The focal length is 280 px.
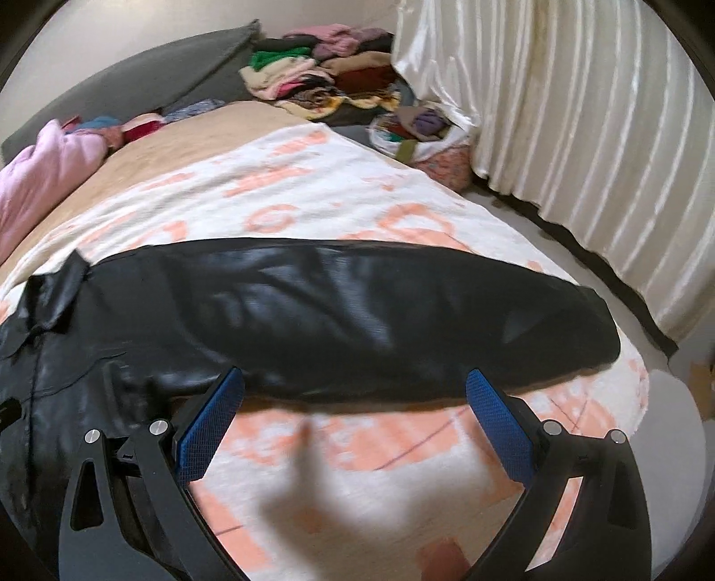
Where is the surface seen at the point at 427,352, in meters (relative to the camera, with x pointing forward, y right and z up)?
(0.168, 0.046, -0.038)

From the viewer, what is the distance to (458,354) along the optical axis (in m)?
0.169

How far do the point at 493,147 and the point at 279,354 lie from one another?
1.477 m

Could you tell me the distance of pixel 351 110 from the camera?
1.300 meters

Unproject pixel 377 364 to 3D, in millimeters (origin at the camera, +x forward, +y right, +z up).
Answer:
(163, 13, -44)

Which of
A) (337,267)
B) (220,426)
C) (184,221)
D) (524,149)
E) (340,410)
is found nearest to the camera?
(220,426)

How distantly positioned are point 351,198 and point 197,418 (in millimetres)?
313

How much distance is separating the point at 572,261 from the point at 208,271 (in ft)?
4.968

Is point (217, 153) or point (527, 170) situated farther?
point (527, 170)

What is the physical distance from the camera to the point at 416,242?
0.278m

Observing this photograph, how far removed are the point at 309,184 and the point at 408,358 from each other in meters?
0.298

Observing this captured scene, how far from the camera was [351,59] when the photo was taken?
1149 millimetres

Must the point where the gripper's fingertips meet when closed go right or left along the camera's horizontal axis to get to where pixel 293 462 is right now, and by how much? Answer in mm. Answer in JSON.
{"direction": "left", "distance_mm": 37}

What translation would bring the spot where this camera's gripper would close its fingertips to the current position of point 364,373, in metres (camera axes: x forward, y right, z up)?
(0.031, 0.004, -0.012)

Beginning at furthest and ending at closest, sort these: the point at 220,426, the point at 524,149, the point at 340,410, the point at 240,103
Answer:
the point at 240,103
the point at 524,149
the point at 340,410
the point at 220,426

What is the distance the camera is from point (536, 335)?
0.575 ft

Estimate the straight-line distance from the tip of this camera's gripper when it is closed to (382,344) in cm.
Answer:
4.2

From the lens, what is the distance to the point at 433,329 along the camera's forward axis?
17.6cm

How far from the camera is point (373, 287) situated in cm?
19.3

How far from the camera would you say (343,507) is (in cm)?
11.7

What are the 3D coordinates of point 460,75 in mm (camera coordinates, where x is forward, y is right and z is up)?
(1102, 594, 1231)

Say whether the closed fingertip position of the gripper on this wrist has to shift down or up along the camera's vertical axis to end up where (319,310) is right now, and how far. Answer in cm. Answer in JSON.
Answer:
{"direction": "up", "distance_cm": 2.5}

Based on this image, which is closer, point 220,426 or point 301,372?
point 220,426

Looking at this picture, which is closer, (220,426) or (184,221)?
(220,426)

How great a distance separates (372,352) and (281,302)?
0.226 feet

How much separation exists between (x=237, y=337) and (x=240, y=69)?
1977mm

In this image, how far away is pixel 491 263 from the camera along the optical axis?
0.207m
